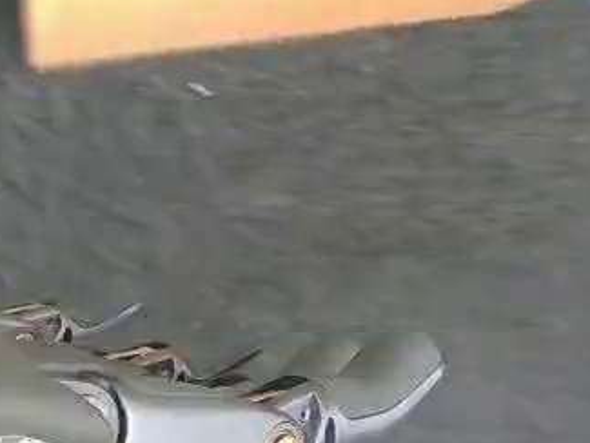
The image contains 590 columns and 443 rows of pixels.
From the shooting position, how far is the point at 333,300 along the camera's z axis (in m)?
0.91

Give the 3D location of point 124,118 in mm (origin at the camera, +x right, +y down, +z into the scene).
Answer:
(-182, -109, 816)

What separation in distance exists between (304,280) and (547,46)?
42.8 cm

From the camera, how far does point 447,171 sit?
37.70 inches

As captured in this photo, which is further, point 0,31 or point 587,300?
point 587,300

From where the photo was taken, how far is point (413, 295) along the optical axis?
37.34 inches

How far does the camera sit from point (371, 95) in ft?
3.01

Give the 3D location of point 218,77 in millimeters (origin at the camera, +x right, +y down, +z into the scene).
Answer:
(-85, -159, 851)

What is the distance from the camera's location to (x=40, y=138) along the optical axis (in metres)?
0.79

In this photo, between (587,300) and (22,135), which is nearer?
(22,135)

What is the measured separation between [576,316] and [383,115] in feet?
1.18

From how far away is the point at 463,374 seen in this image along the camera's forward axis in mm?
976

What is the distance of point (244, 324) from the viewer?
2.866ft

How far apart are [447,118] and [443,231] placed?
13.4 cm

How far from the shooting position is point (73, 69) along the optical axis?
79.4 centimetres

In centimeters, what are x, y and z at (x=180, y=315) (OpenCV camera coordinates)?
(-12.5, 9.9, 84.6)

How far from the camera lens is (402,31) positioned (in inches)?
36.54

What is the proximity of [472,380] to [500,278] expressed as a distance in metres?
0.13

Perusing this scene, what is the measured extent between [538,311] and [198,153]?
468 millimetres

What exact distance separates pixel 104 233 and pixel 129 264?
0.140 feet
